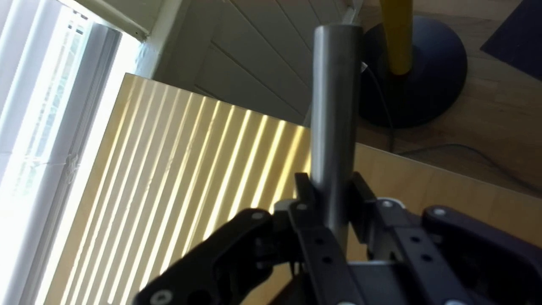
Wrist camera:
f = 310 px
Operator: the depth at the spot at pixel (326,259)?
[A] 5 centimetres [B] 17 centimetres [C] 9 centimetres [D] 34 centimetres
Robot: C
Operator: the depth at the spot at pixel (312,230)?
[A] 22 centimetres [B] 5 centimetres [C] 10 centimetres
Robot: C
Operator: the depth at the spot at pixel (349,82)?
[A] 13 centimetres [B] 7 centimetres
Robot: A
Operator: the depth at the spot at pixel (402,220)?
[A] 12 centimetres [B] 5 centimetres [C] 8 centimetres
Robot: A
